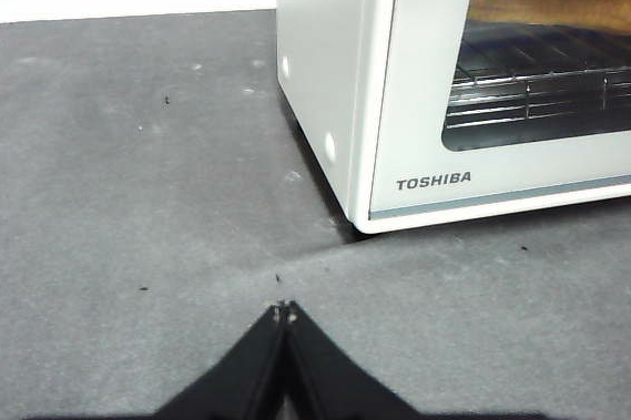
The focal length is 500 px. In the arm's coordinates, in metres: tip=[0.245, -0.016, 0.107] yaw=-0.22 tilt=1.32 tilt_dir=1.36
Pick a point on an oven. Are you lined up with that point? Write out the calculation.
Oven: pixel (455, 82)
Where the gripper would land if it went straight down: below the picture
Offset right in the picture ≈ 0.079 m
Offset up in the picture ≈ 0.147 m
Picture right, in the arm's axes = (cos(yaw), sin(yaw)) = (cos(-0.22), sin(-0.22)) = (0.976, -0.218)
Picture up, in the arm's axes = (-sin(yaw), cos(yaw)) = (0.218, 0.976)
Move = offset right × picture right + offset up × picture up = 0.079 × (0.976, -0.218) + 0.147 × (0.218, 0.976) = (0.109, 0.126) m
Target = tip + move = (0.245, -0.016) + (0.109, 0.126) = (0.354, 0.110) m
Length of the move = √(0.109² + 0.126²) = 0.167 m
Lined up (within 0.02 m)? 0.167 ≥ 0.02, so no
